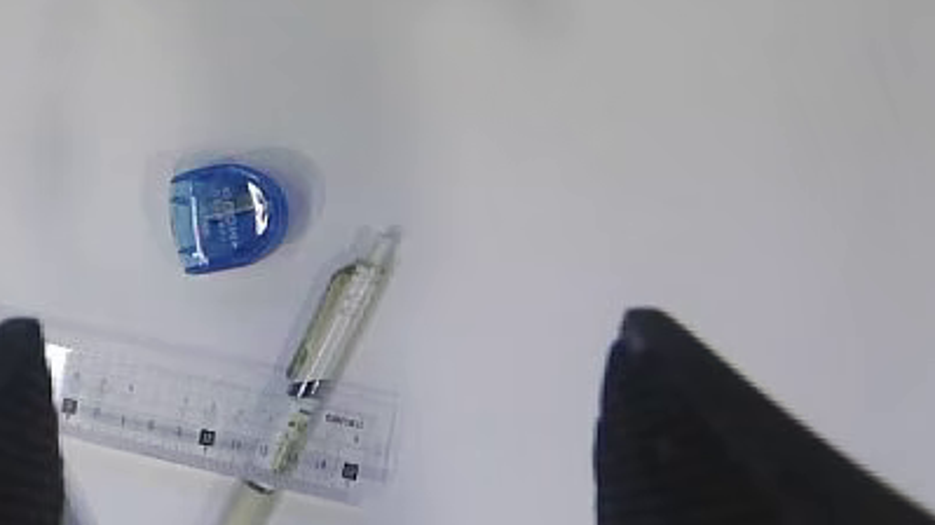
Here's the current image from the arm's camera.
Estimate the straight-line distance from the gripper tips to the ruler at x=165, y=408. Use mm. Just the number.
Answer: 303
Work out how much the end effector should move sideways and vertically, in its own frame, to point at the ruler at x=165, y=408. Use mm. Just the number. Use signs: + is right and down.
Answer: [-51, 193]
